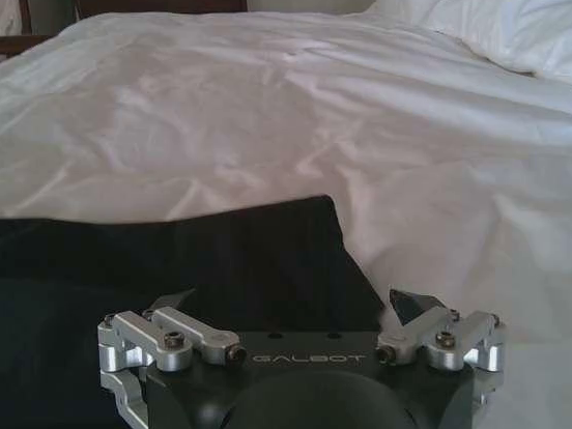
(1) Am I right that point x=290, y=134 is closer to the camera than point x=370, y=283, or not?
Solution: No.
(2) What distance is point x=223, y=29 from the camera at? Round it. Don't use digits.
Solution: One hundred six centimetres.
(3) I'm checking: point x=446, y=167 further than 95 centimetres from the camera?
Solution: No.
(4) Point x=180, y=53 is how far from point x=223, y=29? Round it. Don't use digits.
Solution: Twenty-six centimetres.
